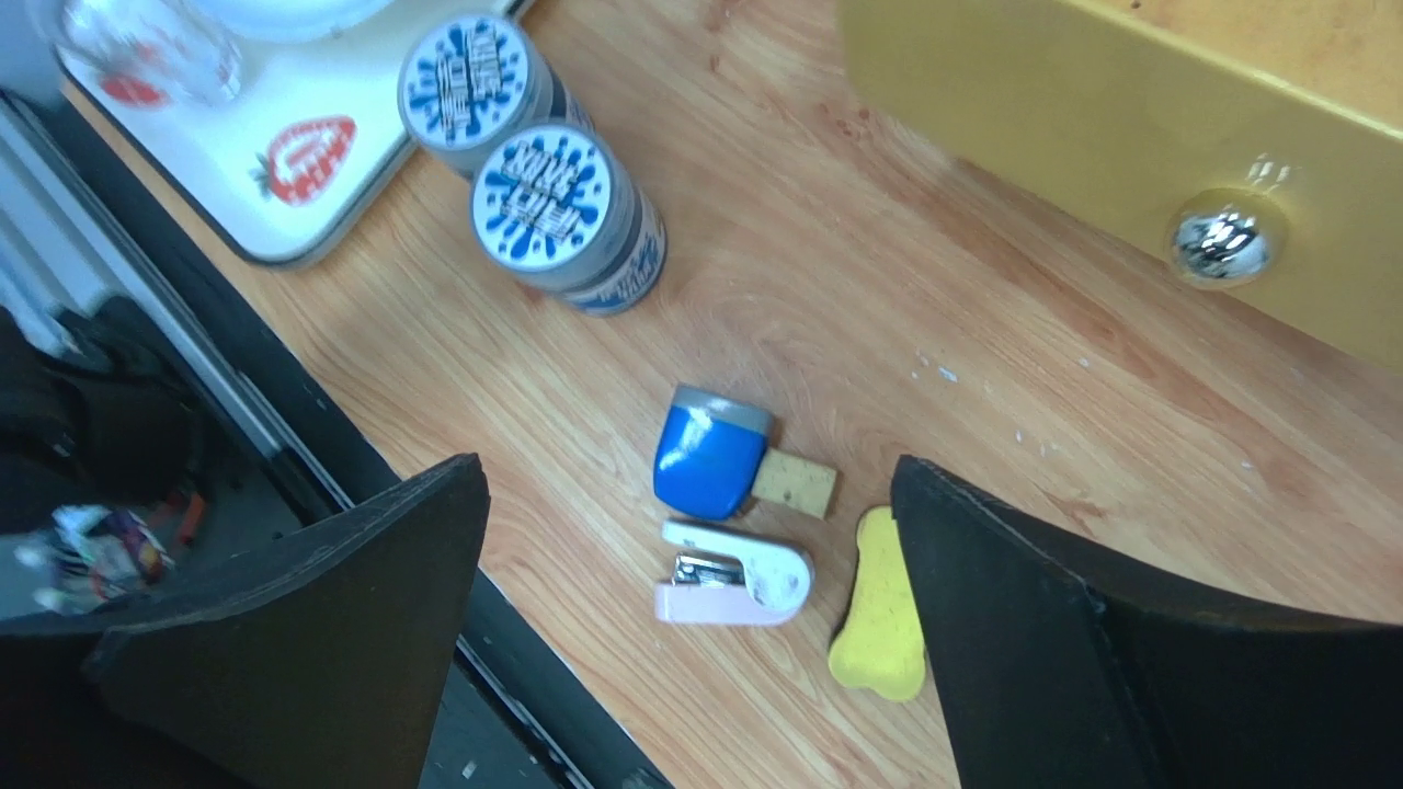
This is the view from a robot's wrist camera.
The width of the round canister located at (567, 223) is 60 millimetres.
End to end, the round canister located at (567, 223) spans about 86 millimetres.
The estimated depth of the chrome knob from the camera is 154 millimetres.
